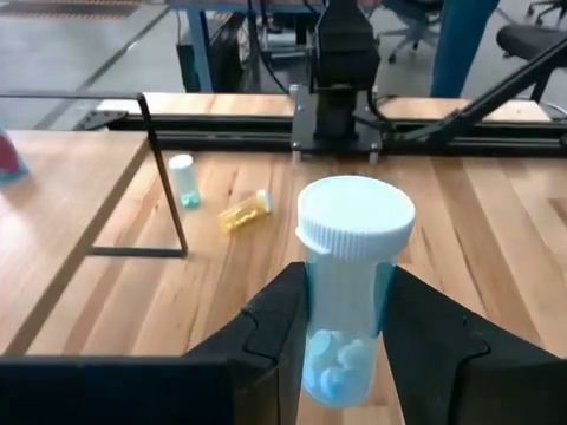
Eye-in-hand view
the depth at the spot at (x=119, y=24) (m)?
It's about 3.700 m away.
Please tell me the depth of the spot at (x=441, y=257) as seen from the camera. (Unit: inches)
It's roughly 15.3 in from the lens.
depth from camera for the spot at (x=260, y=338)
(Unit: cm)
6.4 cm.
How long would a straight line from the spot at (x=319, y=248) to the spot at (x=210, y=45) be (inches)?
approx 64.7 in
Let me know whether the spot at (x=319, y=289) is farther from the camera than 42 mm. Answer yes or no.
Yes
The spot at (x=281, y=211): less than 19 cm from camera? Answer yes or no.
No
